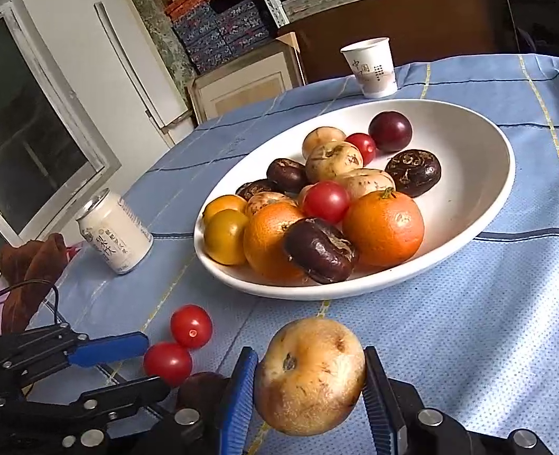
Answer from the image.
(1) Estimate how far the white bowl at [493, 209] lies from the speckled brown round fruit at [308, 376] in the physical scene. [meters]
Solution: 0.126
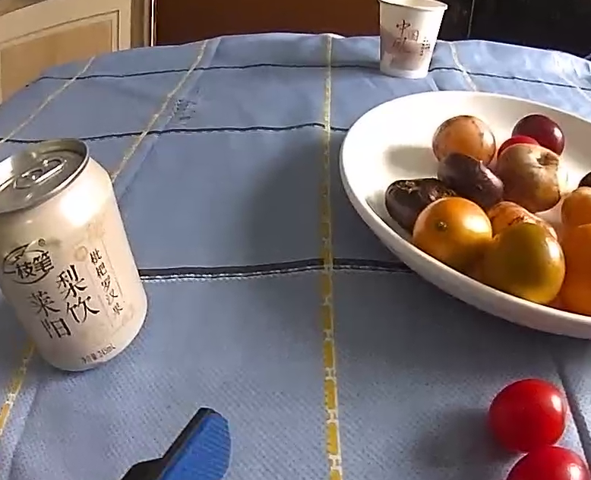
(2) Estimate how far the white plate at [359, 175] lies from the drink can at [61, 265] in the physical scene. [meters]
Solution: 0.168
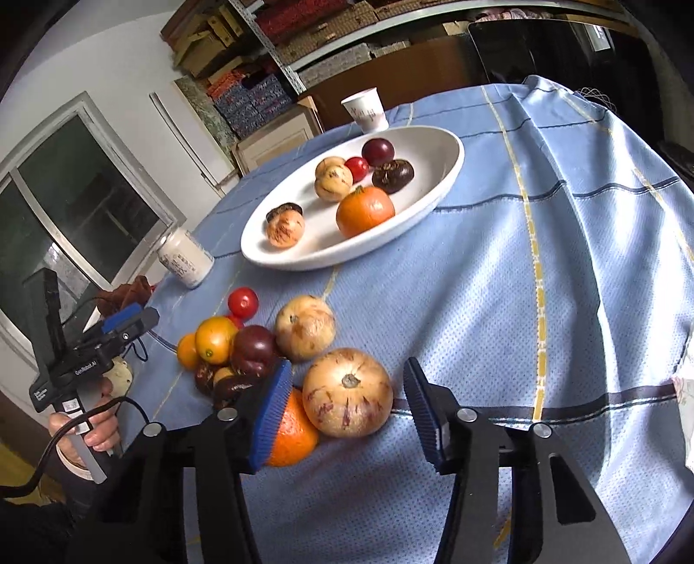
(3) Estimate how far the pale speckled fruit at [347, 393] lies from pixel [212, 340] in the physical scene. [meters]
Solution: 0.116
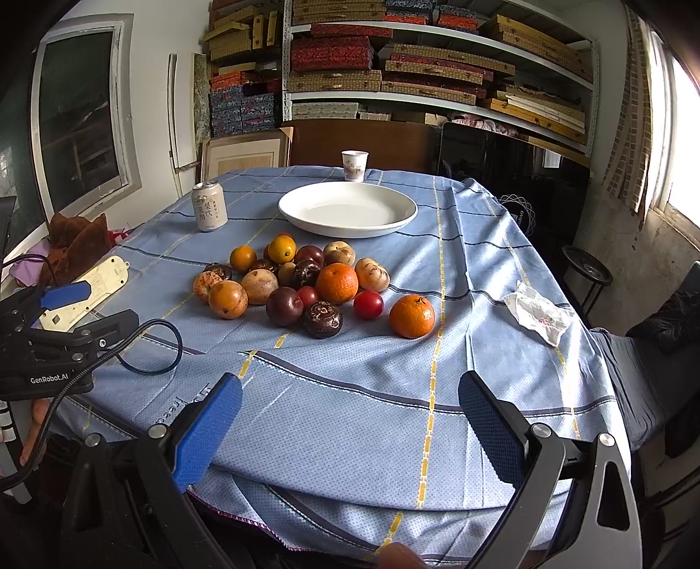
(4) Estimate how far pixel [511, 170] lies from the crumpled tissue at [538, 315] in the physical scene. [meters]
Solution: 1.281
